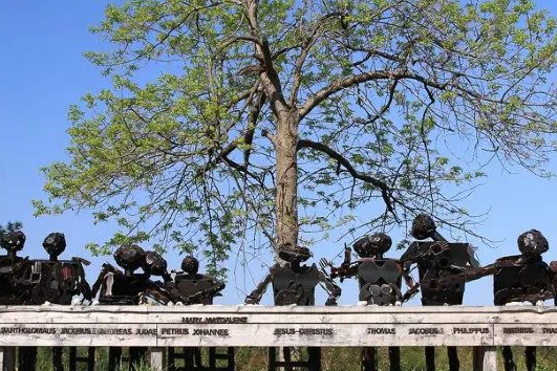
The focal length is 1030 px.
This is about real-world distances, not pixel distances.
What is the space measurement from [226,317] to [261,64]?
949 cm

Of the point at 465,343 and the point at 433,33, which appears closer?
the point at 465,343

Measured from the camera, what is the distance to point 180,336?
12922mm

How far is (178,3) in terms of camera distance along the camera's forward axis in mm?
19424

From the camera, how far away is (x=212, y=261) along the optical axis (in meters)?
20.8

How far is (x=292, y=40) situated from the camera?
21455 millimetres

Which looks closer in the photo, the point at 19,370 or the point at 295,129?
the point at 19,370

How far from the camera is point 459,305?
13005 millimetres

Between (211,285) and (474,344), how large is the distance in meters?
3.55

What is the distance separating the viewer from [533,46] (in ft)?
61.7

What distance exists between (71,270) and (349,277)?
3681mm

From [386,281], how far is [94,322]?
3775 millimetres

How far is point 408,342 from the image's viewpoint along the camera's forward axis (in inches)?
504

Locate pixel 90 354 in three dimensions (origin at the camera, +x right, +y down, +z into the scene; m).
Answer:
(-2.69, 2.42, 14.69)

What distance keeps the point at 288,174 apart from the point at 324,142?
2392 millimetres

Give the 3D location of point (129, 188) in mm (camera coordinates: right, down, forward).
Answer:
(-2831, 52, 19640)

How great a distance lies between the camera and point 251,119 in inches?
850

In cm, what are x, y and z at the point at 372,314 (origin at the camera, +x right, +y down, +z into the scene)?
(119, 163, 1286)

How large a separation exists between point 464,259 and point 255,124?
9.05 metres

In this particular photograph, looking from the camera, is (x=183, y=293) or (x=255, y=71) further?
(x=255, y=71)

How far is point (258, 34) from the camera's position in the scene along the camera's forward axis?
20.4 metres
